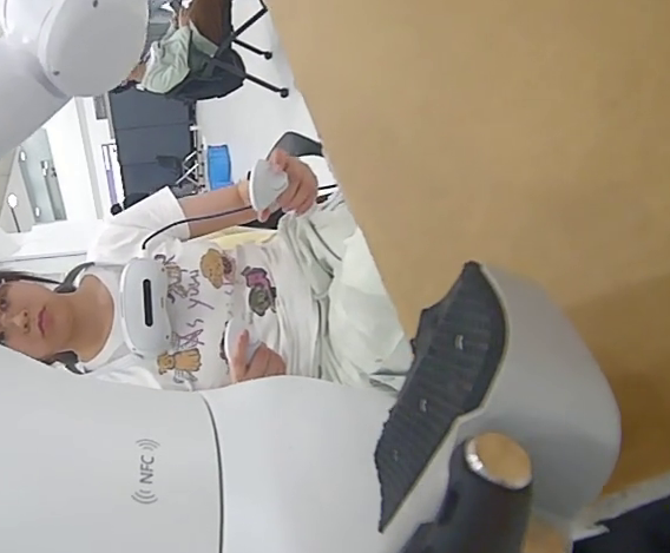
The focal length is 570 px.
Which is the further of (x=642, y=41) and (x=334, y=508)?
(x=334, y=508)

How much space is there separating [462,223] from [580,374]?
87 mm

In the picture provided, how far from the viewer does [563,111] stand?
151 millimetres

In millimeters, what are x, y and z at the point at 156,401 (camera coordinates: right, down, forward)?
(-109, 77, 332)

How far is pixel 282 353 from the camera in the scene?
94.9 cm

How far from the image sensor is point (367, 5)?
221 mm

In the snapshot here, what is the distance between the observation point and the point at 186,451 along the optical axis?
1.005ft

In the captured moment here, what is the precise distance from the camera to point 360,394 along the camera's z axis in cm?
38.1

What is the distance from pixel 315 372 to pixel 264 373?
8.2cm

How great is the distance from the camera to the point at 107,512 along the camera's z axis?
0.268 m

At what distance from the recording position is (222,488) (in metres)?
0.299

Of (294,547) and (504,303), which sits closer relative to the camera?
(504,303)

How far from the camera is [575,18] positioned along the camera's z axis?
5.99 inches

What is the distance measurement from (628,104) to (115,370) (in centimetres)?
90.3

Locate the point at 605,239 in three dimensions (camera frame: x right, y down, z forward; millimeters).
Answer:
(57, -8, 140)

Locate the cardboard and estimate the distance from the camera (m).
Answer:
(613, 85), 0.142 m

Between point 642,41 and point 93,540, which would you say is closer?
point 642,41

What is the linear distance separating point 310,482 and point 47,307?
2.368 ft
